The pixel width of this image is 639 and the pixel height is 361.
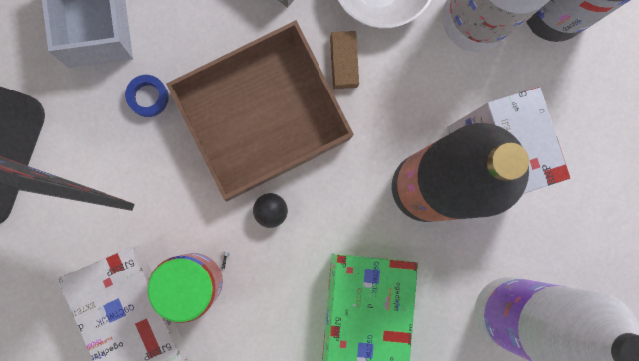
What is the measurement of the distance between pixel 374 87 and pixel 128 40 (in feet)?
1.028

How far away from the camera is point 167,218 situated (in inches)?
34.46

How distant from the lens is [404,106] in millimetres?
908

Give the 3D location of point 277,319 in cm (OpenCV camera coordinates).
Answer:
(-5.3, 17.4, 87.5)

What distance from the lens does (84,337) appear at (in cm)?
79.8

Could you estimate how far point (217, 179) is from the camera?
0.833 m

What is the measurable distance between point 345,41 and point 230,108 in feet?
0.545

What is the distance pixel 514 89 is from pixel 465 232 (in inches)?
7.61

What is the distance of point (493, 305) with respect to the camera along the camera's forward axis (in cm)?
82.8

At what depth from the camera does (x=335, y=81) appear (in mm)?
880

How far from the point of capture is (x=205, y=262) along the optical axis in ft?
2.548

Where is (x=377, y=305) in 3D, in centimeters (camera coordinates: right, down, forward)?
(6.7, 14.5, 81.8)

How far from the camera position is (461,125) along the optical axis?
0.850 meters

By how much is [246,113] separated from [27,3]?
12.26 inches

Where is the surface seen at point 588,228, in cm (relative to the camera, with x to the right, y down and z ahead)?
(33.9, 6.1, 91.2)

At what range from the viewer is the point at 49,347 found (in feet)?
2.797
